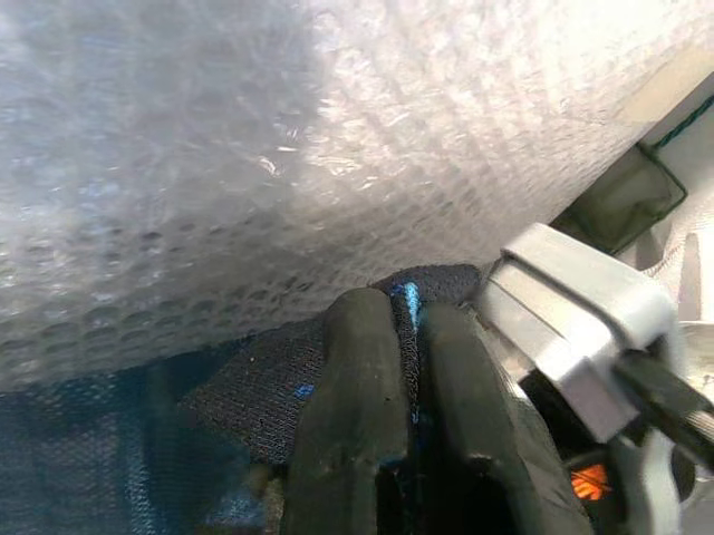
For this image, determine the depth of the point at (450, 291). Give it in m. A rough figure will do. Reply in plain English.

0.11 meters, roughly.

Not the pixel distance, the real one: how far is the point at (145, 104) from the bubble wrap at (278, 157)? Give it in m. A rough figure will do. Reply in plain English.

Just about 0.03 meters.

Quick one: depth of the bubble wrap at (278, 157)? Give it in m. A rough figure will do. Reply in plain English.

Depth: 0.10 meters.

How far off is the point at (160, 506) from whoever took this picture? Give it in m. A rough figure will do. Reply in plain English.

That's 0.18 meters.

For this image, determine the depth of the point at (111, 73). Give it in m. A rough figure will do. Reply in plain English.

About 0.07 meters from the camera.

